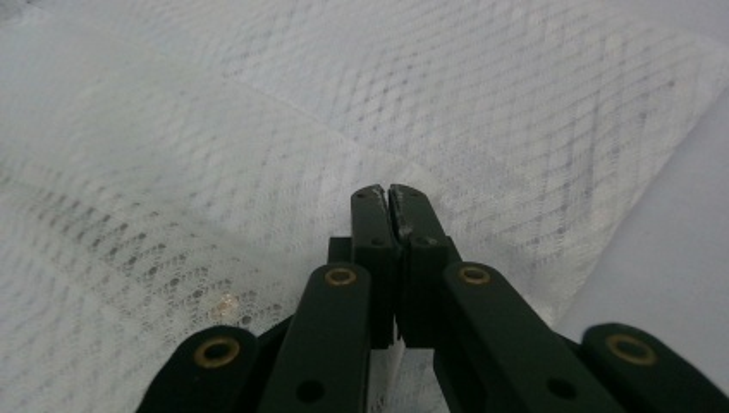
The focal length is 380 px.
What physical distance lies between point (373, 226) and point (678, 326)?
0.088 meters

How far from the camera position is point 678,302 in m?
0.101

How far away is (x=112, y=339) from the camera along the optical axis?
12.3 centimetres

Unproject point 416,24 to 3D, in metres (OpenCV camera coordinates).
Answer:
(0.022, -0.074, 0.152)

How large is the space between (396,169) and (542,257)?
53mm

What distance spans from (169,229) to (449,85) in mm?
114

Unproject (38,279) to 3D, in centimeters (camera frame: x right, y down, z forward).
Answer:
(-11.9, 2.7, 13.5)

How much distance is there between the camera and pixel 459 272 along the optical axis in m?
0.073

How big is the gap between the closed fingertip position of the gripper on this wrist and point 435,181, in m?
0.025

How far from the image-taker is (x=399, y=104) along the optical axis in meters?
0.139

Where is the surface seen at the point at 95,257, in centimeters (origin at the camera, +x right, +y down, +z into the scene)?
(-9.7, 1.9, 13.4)

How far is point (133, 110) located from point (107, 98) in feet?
0.056

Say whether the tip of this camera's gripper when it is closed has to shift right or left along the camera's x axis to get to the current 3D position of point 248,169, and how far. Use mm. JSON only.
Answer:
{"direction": "left", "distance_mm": 51}

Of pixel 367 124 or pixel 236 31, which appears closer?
pixel 367 124

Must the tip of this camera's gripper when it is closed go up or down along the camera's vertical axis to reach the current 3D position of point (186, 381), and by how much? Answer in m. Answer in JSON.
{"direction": "down", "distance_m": 0.018}

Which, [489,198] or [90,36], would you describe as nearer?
[489,198]

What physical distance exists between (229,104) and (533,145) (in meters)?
0.117

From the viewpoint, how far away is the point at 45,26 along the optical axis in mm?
191

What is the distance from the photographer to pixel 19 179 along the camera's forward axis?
6.09 inches

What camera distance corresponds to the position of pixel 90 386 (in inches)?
4.66

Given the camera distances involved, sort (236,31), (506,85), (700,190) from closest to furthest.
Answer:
1. (700,190)
2. (506,85)
3. (236,31)

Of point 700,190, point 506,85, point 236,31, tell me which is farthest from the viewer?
point 236,31

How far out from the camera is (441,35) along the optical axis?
0.148 meters

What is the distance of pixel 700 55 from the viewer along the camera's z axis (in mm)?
126

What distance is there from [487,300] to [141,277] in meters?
0.118

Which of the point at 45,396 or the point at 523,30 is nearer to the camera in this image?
the point at 45,396

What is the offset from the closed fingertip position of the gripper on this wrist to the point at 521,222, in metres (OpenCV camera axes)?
(0.040, -0.001, 0.003)
